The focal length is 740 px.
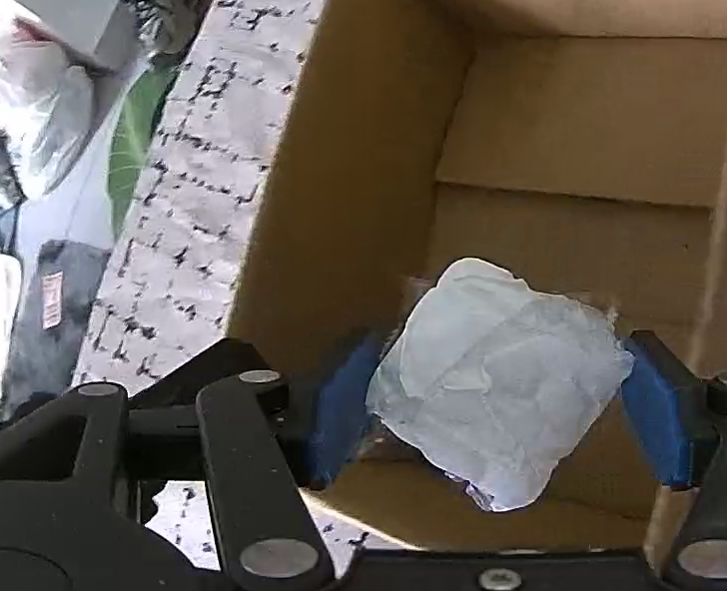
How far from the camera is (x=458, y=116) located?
0.313 meters

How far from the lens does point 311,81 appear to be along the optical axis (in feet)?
0.839

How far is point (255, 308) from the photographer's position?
254 mm

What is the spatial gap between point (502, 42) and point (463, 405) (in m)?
0.226

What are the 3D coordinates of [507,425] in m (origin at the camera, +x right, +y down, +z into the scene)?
(0.023, 0.022, 0.122)

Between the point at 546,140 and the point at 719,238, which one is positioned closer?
the point at 719,238

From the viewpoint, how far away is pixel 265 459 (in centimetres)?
8.0

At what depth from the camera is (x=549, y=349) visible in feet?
0.401

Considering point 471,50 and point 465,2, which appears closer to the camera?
point 465,2

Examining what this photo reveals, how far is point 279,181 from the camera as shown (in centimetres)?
25.4

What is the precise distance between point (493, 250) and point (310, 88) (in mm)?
97

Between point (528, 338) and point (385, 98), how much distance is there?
18.2 cm

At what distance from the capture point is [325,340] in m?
0.278

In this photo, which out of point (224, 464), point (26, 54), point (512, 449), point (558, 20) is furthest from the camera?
point (26, 54)

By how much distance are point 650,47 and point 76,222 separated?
1.234 metres

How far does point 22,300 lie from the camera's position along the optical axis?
53.40 inches

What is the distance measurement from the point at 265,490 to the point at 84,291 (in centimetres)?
125.8

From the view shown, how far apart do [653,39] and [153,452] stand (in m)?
0.249

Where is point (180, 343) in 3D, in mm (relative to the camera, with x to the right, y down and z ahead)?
(-98, 28, 390)

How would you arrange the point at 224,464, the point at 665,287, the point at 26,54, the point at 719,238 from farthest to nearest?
the point at 26,54 > the point at 665,287 > the point at 719,238 > the point at 224,464

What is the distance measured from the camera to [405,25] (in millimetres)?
283

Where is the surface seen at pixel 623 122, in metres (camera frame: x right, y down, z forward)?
(0.099, -0.065, 0.266)

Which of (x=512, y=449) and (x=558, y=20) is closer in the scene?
(x=512, y=449)
